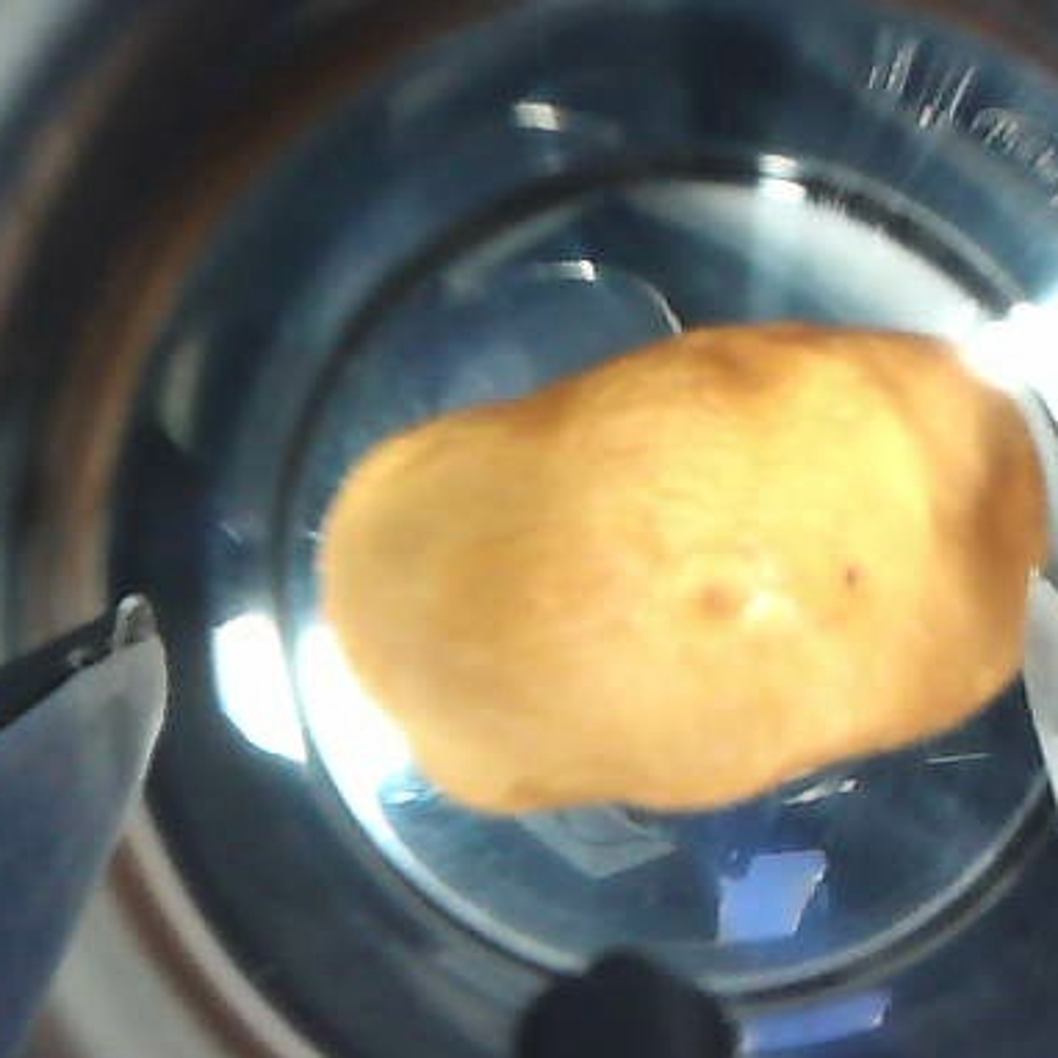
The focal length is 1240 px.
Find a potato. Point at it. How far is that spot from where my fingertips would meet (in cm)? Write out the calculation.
Where the fingertips would meet: pixel (602, 636), depth ~ 13.4 cm
Potato: pixel (691, 563), depth ~ 14.2 cm
Ahead = object depth - fingertip depth = 14.2 - 13.4 = 0.8 cm
Right of the fingertips ~ 1.0 cm
Down from the fingertips ~ -0.7 cm
Straight-line distance = sqrt(ahead**2 + right**2 + down**2) = sqrt(0.8**2 + 1.0**2 + (-0.7)**2) = 1.5 cm
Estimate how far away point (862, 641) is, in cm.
14.4
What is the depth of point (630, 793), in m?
0.144
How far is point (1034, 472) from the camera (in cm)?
16.4
